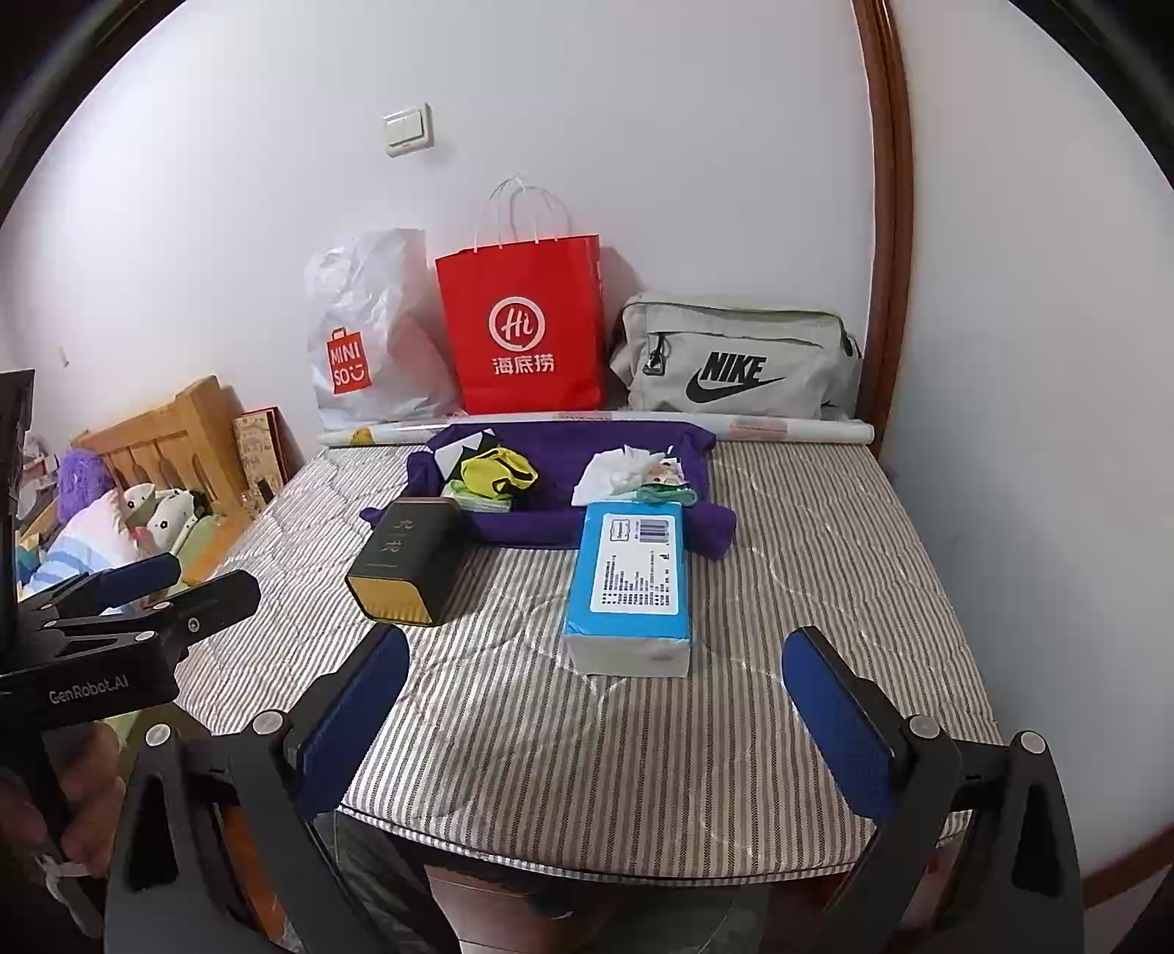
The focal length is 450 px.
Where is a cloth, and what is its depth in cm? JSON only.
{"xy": [560, 448], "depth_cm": 61.4}
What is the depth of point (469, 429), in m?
0.629
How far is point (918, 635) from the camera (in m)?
0.331
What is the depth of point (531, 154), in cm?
56.3
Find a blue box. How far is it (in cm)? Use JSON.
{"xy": [629, 594], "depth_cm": 33.1}
